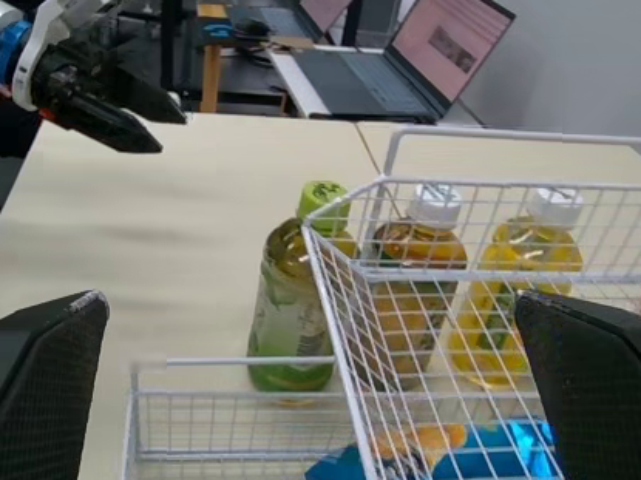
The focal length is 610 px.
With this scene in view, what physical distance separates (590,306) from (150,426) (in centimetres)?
35.6

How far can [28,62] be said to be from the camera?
393 mm

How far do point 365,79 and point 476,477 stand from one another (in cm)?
98.9

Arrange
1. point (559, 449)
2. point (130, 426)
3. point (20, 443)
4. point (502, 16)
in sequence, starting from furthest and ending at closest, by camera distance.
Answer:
point (502, 16)
point (130, 426)
point (559, 449)
point (20, 443)

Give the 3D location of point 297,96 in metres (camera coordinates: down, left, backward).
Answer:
(-0.260, 0.045, -1.106)

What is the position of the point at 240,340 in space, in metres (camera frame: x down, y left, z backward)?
(0.079, 0.064, -0.468)

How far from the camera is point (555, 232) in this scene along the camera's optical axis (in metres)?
0.41

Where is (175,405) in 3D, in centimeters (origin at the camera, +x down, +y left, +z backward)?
(11.5, 10.1, -40.9)

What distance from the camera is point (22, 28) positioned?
0.40 meters

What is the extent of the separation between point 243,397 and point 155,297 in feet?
0.41

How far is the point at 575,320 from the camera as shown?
0.09m

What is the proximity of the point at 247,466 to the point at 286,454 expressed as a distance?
0.088 feet

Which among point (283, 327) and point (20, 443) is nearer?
point (20, 443)

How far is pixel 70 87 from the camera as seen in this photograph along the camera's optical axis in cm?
40.7

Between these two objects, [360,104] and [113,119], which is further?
[360,104]

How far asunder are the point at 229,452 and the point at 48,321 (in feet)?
1.11

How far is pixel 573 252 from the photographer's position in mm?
414

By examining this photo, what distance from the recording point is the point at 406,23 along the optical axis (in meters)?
1.27

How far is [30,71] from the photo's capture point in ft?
1.30

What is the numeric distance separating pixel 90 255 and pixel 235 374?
0.578 feet

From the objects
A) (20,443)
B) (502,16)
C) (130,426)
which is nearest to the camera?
(20,443)

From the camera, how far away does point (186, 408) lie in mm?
408

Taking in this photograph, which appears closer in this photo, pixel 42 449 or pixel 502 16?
pixel 42 449
